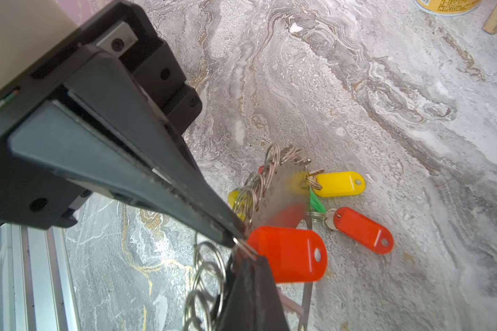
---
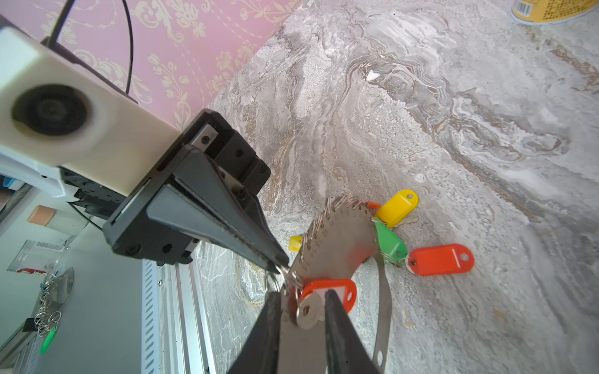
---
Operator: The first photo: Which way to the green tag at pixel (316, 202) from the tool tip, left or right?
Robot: Right
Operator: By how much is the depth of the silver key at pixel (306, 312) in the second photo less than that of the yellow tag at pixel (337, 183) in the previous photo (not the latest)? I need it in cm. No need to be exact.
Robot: 11 centimetres
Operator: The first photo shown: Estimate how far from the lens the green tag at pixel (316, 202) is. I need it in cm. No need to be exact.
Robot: 21 centimetres
